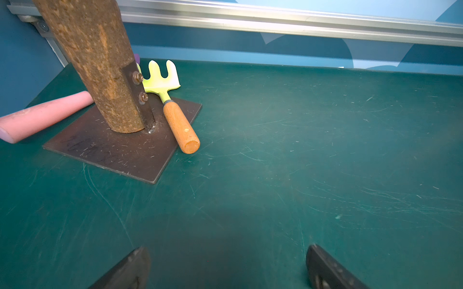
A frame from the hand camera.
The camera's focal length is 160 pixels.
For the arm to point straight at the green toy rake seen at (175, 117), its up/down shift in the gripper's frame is 3.3 cm up.
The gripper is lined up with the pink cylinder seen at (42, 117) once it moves 22.0 cm left and 3.5 cm up.
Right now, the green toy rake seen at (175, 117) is 14.8 cm from the gripper tips.
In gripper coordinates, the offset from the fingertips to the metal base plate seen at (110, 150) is 13.7 cm left, 0.5 cm up and 10.5 cm forward.
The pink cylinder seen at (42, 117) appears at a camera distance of 19.0 cm.
